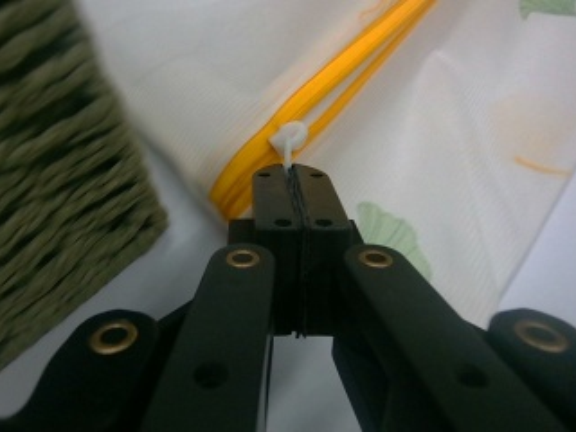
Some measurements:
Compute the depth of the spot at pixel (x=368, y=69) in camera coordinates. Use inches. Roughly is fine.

6

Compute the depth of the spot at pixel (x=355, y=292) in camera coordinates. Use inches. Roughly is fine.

3

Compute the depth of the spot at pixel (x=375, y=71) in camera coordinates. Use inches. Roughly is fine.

6

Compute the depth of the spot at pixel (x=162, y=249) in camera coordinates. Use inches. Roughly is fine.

5

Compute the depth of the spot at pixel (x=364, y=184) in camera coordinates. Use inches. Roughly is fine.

5

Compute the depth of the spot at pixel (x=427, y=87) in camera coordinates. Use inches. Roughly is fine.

6

